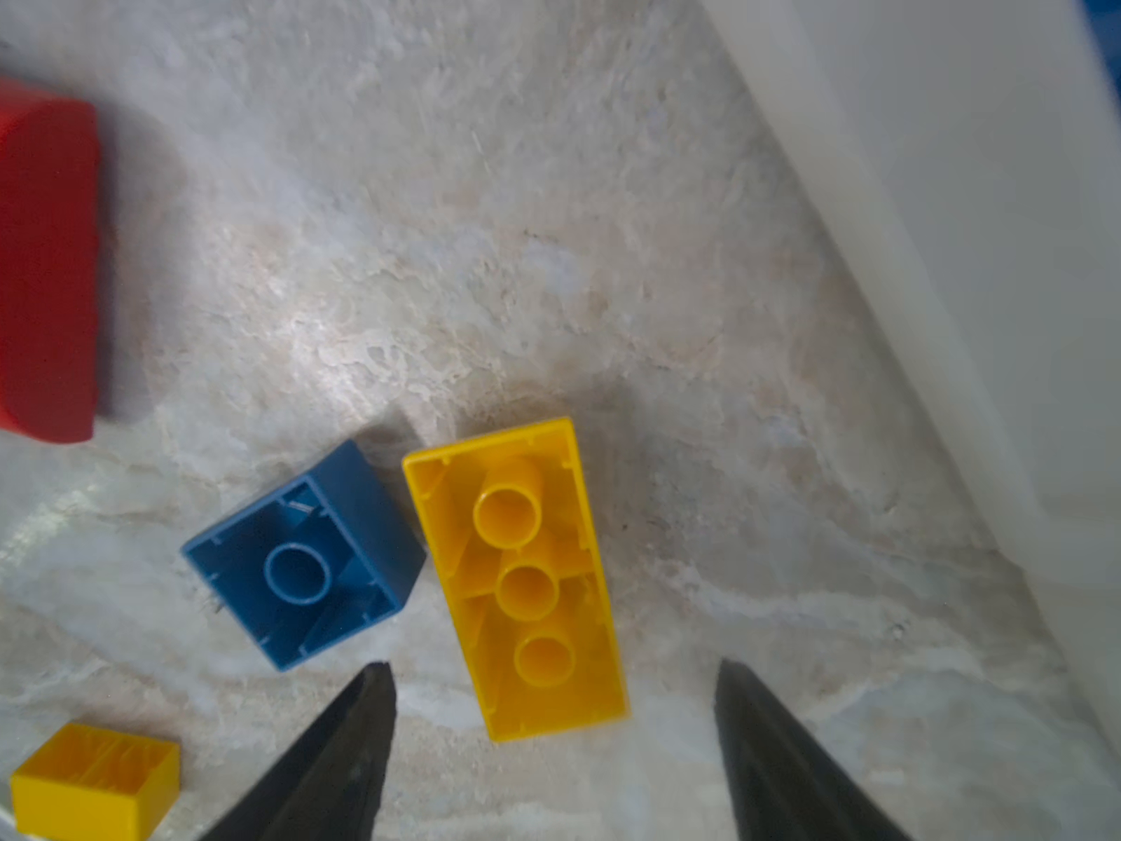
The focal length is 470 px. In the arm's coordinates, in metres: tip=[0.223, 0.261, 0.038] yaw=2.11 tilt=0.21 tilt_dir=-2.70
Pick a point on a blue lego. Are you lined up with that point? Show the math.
Blue lego: at (312, 565)
Spot straight below the gripper: (568, 665)
Gap right in the image ~ -0.055 m
Gap up in the image ~ 0.019 m
Image right, in the arm's axes = (cos(yaw), sin(yaw)) = (cos(2.11), sin(2.11)) = (-0.513, 0.858)
Image up, in the arm's axes = (-sin(yaw), cos(yaw)) = (-0.858, -0.513)
Move = gap right * image right + gap up * image up = -0.055 * (-0.513, 0.858) + 0.019 * (-0.858, -0.513) = (0.012, -0.057) m
New position = tip + move = (0.223, 0.261) + (0.012, -0.057) = (0.235, 0.204) m
Length of the move = sqrt(0.012**2 + (-0.057)**2) = 0.058 m
Lined up (within 0.02 m)? 0.058 >= 0.02, so no
